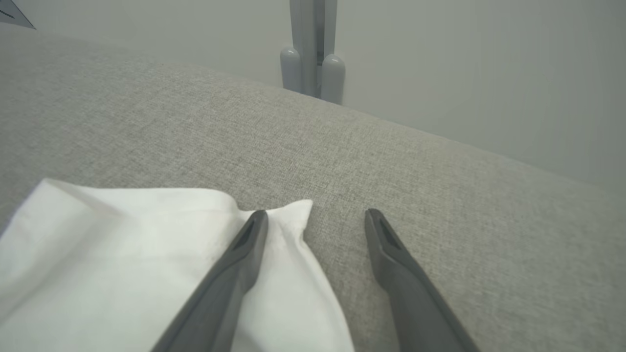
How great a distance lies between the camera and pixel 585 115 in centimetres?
27.6
